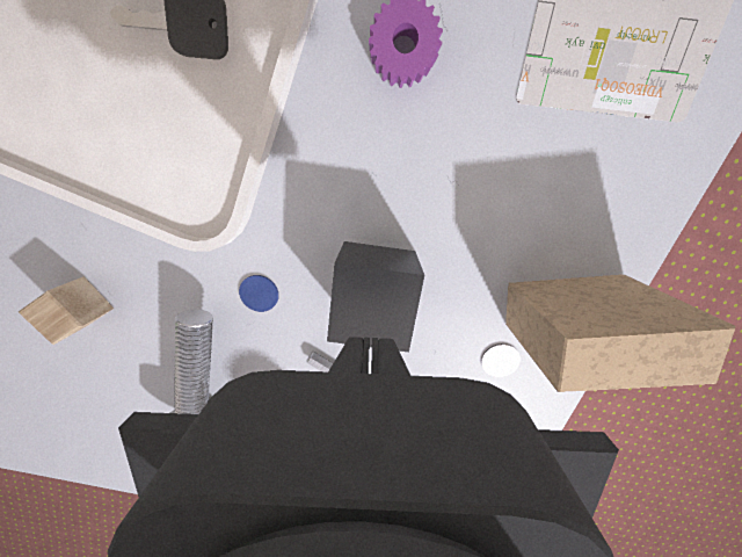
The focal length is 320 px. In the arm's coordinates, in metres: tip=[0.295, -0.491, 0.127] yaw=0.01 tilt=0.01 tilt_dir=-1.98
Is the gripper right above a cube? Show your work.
Cube: at (375, 294)
Where the gripper would land: (372, 313)
Offset right in the picture ≈ 0.001 m
Offset up in the picture ≈ 0.010 m
Picture right, in the arm's axes = (cos(yaw), sin(yaw)) = (cos(0.01), sin(0.01)) = (1.000, 0.010)
Picture up, in the arm's axes = (-sin(yaw), cos(yaw)) = (-0.010, 1.000)
Move = offset right · picture right + offset up · picture up = 0.001 · (1.000, 0.010) + 0.010 · (-0.010, 1.000) = (0.001, 0.010) m
Goal = tip + move = (0.295, -0.491) + (0.001, 0.010) = (0.296, -0.481) m
Length of the move = √(0.001² + 0.010²) = 0.010 m
Lined up (within 0.02 m)? 0.010 < 0.02, so yes
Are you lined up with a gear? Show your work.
Gear: at (409, 26)
Where the gripper would land: (372, 313)
Offset right in the picture ≈ 0.012 m
Offset up in the picture ≈ 0.126 m
Picture right, in the arm's axes = (cos(yaw), sin(yaw)) = (cos(0.01), sin(0.01)) = (1.000, 0.010)
Picture up, in the arm's axes = (-sin(yaw), cos(yaw)) = (-0.010, 1.000)
Move = offset right · picture right + offset up · picture up = 0.012 · (1.000, 0.010) + 0.126 · (-0.010, 1.000) = (0.011, 0.126) m
Goal = tip + move = (0.295, -0.491) + (0.011, 0.126) = (0.306, -0.365) m
Length of the move = √(0.011² + 0.126²) = 0.126 m
Lined up (within 0.02 m)? 0.126 ≥ 0.02, so no
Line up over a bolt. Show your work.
Bolt: at (193, 360)
Where the gripper would land: (372, 313)
Offset right in the picture ≈ -0.104 m
Offset up in the picture ≈ -0.044 m
Picture right, in the arm's axes = (cos(yaw), sin(yaw)) = (cos(0.01), sin(0.01)) = (1.000, 0.010)
Picture up, in the arm's axes = (-sin(yaw), cos(yaw)) = (-0.010, 1.000)
Move = offset right · picture right + offset up · picture up = -0.104 · (1.000, 0.010) + (-0.044) · (-0.010, 1.000) = (-0.104, -0.045) m
Goal = tip + move = (0.295, -0.491) + (-0.104, -0.045) = (0.191, -0.536) m
Length of the move = √((-0.104)² + (-0.045)²) = 0.113 m
Lined up before the move (within 0.02 m)? 0.113 ≥ 0.02, so no
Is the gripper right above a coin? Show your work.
Coin: at (259, 293)
Where the gripper would land: (372, 313)
Offset right in the picture ≈ -0.071 m
Offset up in the picture ≈ -0.009 m, ignoring height (the point only appears above the landing spot because of the viewpoint)
Picture right, in the arm's axes = (cos(yaw), sin(yaw)) = (cos(0.01), sin(0.01)) = (1.000, 0.010)
Picture up, in the arm's axes = (-sin(yaw), cos(yaw)) = (-0.010, 1.000)
Move = offset right · picture right + offset up · picture up = -0.071 · (1.000, 0.010) + (-0.009) · (-0.010, 1.000) = (-0.071, -0.010) m
Goal = tip + move = (0.295, -0.491) + (-0.071, -0.010) = (0.224, -0.501) m
Length of the move = √((-0.071)² + (-0.010)²) = 0.072 m
Lined up (within 0.02 m)? 0.072 ≥ 0.02, so no
